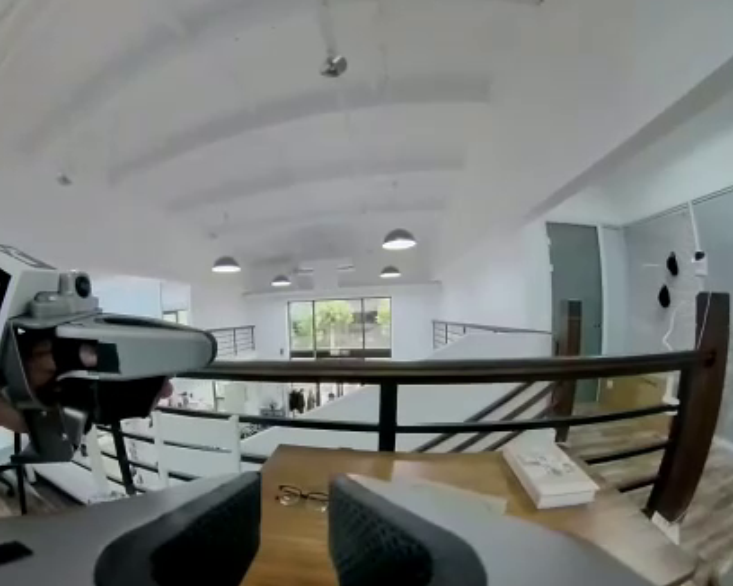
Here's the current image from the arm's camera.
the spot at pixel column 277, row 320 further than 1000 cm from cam no
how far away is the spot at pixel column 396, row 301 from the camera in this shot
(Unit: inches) 311.5 in
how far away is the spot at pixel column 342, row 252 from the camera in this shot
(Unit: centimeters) 750.3 cm
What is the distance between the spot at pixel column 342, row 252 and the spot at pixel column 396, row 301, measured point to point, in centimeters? 204.0 cm
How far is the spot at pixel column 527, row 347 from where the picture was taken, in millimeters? 2461 mm
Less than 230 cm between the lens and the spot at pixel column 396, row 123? no
